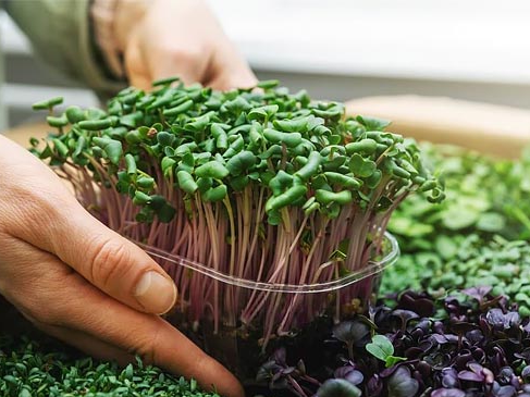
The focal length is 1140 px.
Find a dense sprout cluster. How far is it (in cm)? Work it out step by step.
Pixel: (242, 190)
Endpoints: (36, 148), (438, 200)
Apparent size = √((438 − 36)² + (200 − 148)²) = 405 px
Actual size ≈ 14.0 cm
Distance = focal length × actual size / apparent size = 1140 × 14.0 / 405 = 39.4 cm
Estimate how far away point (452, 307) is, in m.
0.416
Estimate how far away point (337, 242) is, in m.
0.397
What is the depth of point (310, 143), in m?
0.370
